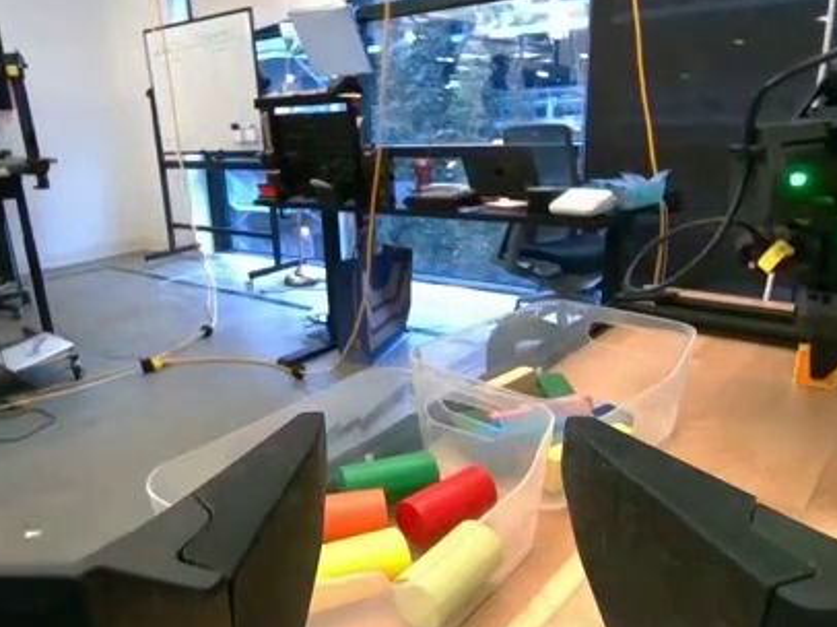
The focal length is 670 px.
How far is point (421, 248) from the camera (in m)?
3.654
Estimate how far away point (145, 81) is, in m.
4.714
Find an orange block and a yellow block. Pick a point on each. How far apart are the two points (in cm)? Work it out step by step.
Orange block: pixel (805, 378), depth ≈ 59.1 cm
Yellow block: pixel (448, 576), depth ≈ 32.7 cm
Offset across the image ≈ 36.0 cm
Depth offset = 59.1 - 32.7 = 26.4 cm
Straight-line distance = √(offset across the image² + depth offset²) = √(36.0² + 26.4²) = 44.6 cm
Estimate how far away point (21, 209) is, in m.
2.719
